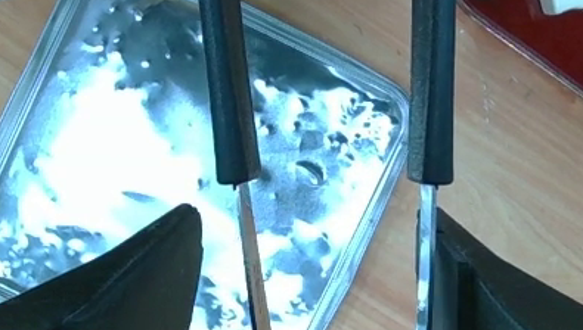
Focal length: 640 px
What depth would a depth sensor at the camera report for pixel x=232, y=6?
A. 10.8 cm
B. 5.1 cm
Answer:
A.
Give me the depth of pixel x=356, y=314.
A. 32.9 cm
B. 67.7 cm
C. 47.2 cm
D. 97.0 cm
Answer:
A.
In terms of distance to the camera, which is greater: pixel x=372, y=156 or pixel x=43, y=305?
A. pixel x=372, y=156
B. pixel x=43, y=305
Answer:
A.
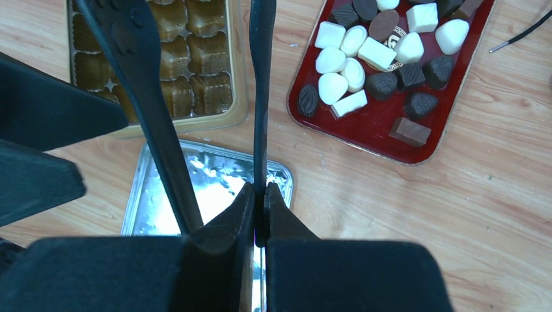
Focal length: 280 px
What depth would a depth sensor at the camera report for pixel x=240, y=37?
A. 65.0 cm
B. 32.1 cm
C. 266.2 cm
D. 131.5 cm
Answer:
B.
Give me the depth of pixel x=242, y=82.
A. 30.5 cm
B. 58.5 cm
Answer:
A.
In terms of distance to the camera, which is greater: pixel x=60, y=186 or pixel x=538, y=87?
A. pixel x=60, y=186
B. pixel x=538, y=87
Answer:
B.
